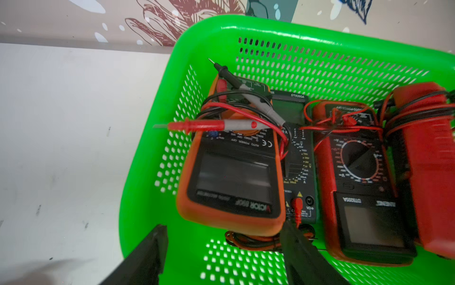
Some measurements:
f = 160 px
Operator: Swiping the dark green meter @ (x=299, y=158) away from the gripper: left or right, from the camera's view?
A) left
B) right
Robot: B)
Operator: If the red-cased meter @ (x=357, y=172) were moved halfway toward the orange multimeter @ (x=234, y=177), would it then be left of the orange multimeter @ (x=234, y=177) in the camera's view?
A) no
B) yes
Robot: A)
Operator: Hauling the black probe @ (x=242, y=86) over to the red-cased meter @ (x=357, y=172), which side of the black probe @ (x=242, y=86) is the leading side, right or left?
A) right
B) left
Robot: A)
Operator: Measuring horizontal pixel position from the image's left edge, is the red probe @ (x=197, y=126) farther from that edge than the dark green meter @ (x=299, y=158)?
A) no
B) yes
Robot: A)
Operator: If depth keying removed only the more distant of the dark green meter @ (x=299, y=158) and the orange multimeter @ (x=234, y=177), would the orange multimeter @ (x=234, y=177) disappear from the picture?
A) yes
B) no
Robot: B)
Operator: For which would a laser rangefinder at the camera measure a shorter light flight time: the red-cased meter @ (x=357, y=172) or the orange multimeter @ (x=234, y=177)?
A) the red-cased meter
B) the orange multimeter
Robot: B)
